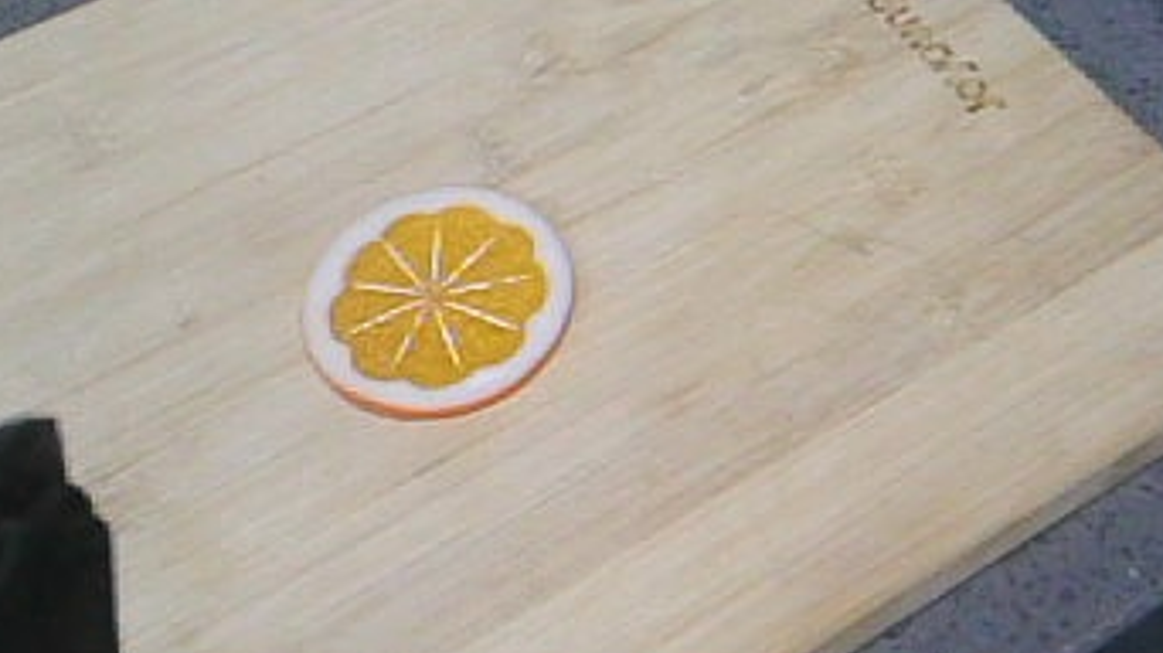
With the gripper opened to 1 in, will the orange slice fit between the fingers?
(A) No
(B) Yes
A
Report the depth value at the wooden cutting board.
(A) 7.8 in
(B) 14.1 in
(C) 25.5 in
B
